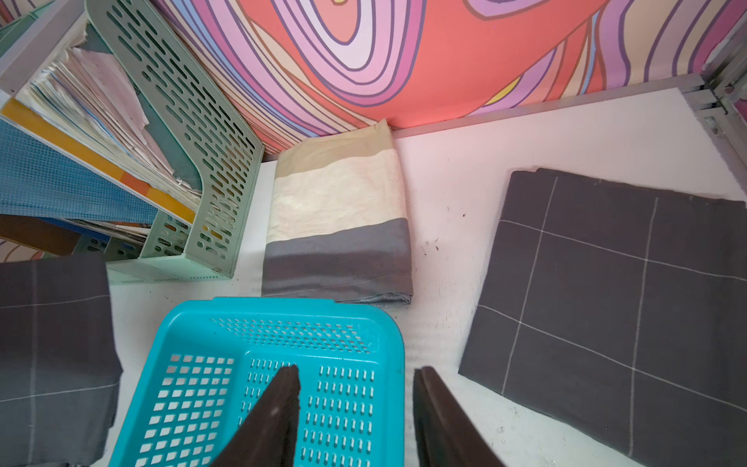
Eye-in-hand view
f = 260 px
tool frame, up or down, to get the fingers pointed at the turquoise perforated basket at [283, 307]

down

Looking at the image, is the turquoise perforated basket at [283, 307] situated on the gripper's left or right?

left

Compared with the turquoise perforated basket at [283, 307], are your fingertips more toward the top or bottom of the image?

bottom

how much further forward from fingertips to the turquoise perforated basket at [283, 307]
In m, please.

0.132 metres

